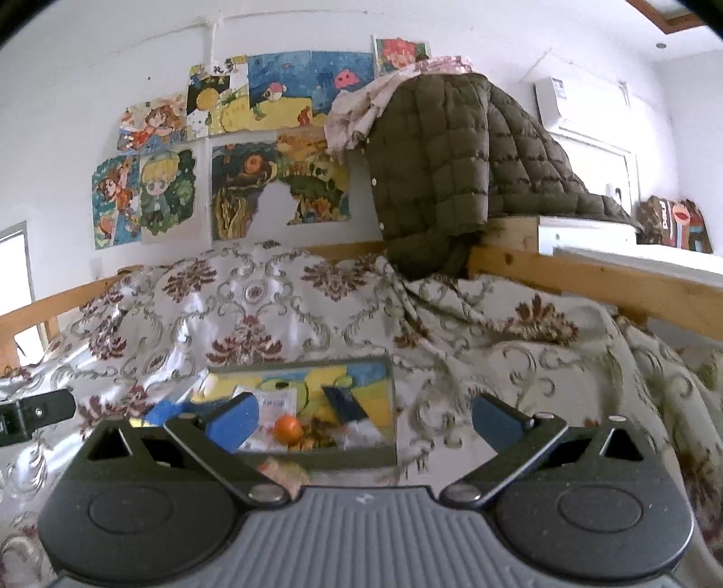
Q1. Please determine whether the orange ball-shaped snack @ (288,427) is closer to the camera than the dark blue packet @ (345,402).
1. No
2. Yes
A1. 2. Yes

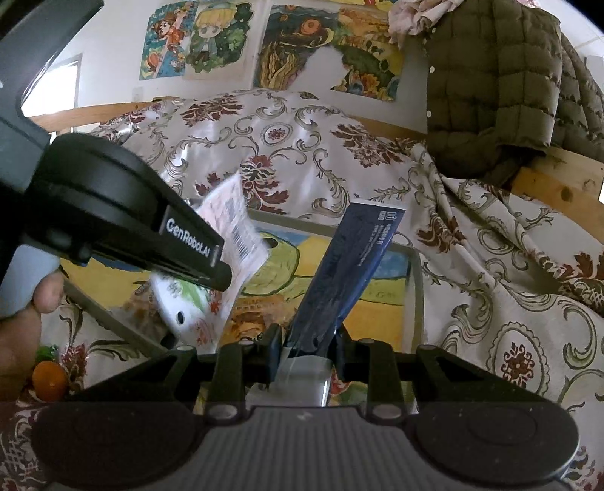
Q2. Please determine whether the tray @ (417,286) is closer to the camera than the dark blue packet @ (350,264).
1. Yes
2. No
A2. 2. No

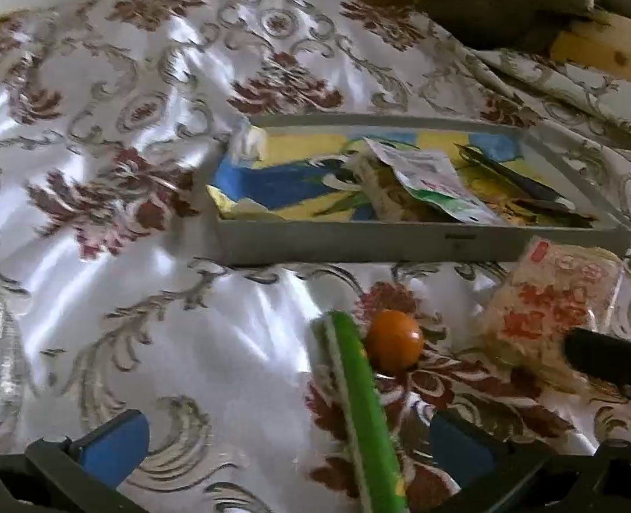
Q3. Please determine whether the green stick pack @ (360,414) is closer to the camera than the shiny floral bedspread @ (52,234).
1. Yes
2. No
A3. 1. Yes

